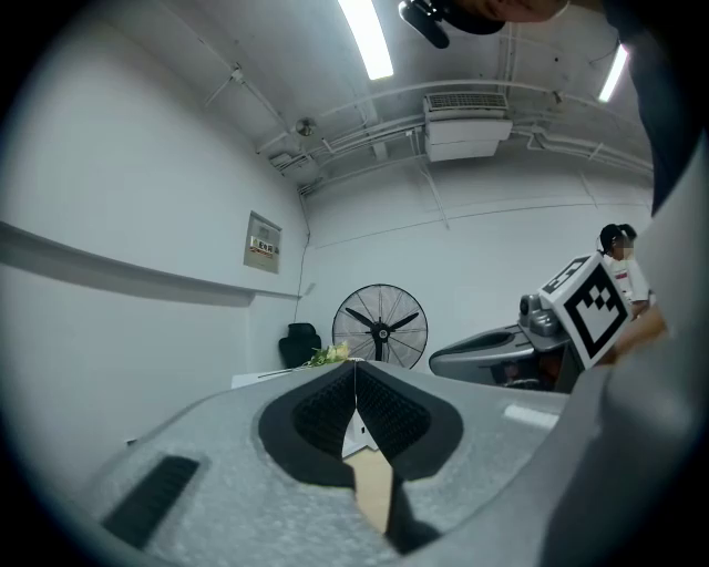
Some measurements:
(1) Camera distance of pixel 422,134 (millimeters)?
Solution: ~1591 mm
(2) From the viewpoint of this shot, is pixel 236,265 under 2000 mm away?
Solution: yes
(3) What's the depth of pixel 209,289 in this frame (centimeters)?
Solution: ~107.8 cm
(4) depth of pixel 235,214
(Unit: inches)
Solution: ~48.2 in
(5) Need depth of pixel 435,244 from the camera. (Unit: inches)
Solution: ~67.8 in
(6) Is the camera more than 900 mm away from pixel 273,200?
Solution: yes
